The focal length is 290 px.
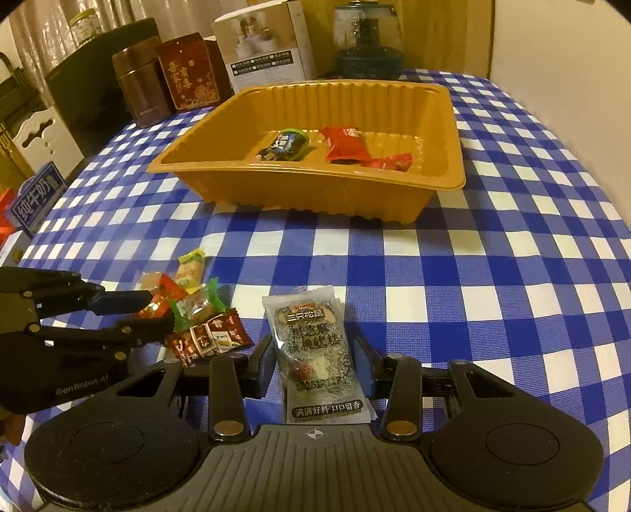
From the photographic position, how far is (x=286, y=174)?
20.9cm

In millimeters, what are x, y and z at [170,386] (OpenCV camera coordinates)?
(-40, 31, 69)

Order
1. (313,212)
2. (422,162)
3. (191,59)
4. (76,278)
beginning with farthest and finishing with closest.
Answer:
(191,59)
(422,162)
(313,212)
(76,278)

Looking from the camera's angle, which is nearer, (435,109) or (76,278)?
(76,278)

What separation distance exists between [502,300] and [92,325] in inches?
13.55

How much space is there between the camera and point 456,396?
67 millimetres

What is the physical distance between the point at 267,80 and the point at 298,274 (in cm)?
40.0

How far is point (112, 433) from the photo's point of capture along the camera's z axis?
46 mm

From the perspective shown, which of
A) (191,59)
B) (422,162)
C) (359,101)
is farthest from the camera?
(191,59)

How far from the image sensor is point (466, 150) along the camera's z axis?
0.29 m

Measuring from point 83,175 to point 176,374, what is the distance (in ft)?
1.93

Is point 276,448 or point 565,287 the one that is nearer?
point 276,448

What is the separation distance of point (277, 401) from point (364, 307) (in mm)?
82

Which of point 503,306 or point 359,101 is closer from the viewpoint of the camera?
point 503,306

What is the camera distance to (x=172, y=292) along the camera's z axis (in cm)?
20.4

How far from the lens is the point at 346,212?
242 millimetres

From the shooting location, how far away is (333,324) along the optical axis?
0.14 metres

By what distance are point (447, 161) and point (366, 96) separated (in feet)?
0.61

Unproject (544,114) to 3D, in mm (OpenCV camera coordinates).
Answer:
(377, -260, 323)

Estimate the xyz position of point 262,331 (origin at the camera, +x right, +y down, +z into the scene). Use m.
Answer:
(-0.035, 0.039, 0.192)

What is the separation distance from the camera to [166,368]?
3.13 inches

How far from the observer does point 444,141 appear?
0.20 m

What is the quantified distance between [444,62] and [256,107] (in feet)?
1.43
